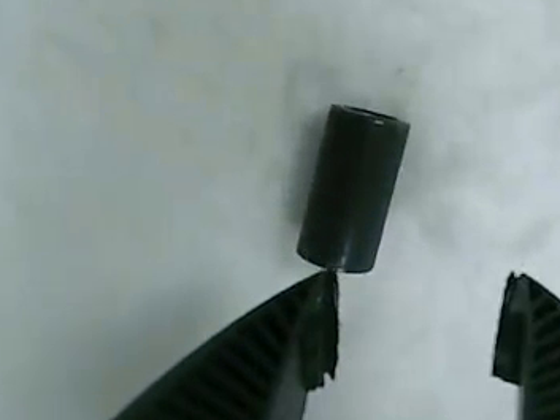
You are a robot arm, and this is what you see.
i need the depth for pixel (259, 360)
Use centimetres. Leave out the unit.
11.3

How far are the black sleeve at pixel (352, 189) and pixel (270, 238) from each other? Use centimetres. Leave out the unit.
2.8

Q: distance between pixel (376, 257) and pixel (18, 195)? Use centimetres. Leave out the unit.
8.7

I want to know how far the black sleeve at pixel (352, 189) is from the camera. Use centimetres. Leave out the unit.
14.5

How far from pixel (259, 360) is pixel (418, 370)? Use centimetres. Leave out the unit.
5.8

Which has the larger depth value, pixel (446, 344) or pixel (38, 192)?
pixel (38, 192)

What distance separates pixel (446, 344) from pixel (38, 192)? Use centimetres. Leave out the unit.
10.2

